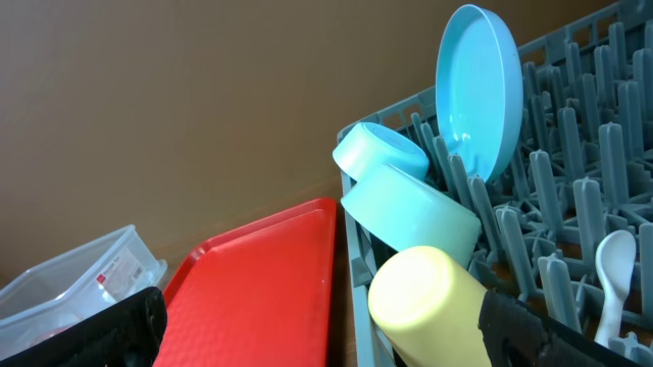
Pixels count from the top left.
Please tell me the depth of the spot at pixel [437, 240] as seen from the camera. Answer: About 0.226 m.
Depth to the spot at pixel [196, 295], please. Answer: About 0.495 m.
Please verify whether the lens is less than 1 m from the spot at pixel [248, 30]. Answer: Yes.
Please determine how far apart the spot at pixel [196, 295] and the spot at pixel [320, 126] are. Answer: About 0.346 m.
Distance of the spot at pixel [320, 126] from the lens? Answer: About 0.604 m.
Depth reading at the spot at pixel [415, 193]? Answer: About 0.234 m.
